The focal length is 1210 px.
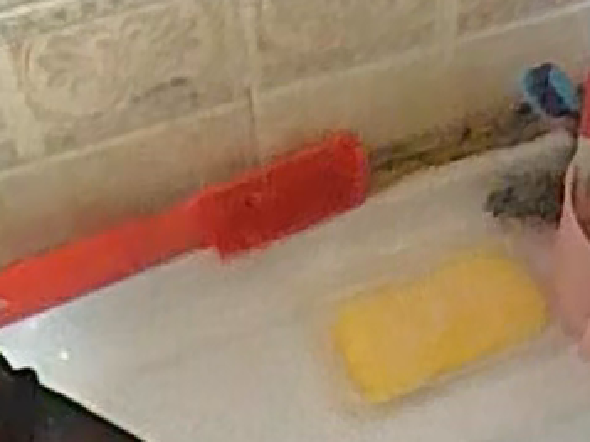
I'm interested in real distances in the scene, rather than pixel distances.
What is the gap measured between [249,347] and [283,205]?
0.249ft

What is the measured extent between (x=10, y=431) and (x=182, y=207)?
294mm

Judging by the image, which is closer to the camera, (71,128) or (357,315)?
(71,128)

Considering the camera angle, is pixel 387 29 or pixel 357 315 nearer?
pixel 387 29

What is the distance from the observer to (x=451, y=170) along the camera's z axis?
65.6cm

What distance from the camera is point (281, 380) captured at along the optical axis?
627 millimetres

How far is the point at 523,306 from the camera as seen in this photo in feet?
2.010

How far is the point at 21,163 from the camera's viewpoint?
1.867ft

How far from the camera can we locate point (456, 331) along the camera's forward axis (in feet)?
2.026

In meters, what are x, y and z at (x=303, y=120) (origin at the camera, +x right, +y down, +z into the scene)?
(0.004, -0.050, 0.605)

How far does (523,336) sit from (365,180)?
0.390 feet

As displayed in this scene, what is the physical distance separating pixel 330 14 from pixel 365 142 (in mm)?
100

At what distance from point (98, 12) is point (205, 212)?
15.7 cm

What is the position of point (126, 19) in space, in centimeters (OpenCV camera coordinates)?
(-6.8, -8.3, 50.9)

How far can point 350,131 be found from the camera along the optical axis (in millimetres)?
621

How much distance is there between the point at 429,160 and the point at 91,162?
0.596 ft

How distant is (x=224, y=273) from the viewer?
630mm

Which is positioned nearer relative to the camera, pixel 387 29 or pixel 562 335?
pixel 387 29

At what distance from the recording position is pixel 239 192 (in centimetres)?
63.2

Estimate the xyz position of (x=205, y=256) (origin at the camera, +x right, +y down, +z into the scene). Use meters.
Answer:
(-0.044, 0.018, 0.628)

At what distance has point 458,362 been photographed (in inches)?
24.29
